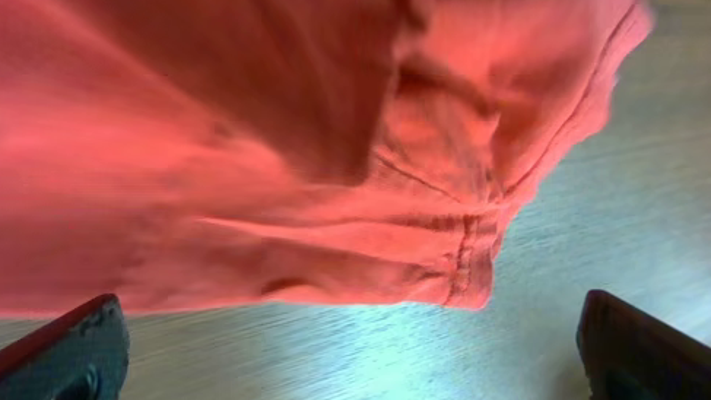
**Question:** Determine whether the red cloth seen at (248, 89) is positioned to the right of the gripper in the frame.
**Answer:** No

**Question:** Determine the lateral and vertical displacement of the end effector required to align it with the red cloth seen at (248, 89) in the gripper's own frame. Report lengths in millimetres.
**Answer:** Left: 29 mm, then up: 30 mm.

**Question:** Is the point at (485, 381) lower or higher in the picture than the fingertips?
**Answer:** Lower.

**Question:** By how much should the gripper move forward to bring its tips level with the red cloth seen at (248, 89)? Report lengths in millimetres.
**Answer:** About 55 mm.

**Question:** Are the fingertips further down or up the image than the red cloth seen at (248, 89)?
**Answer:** Down.

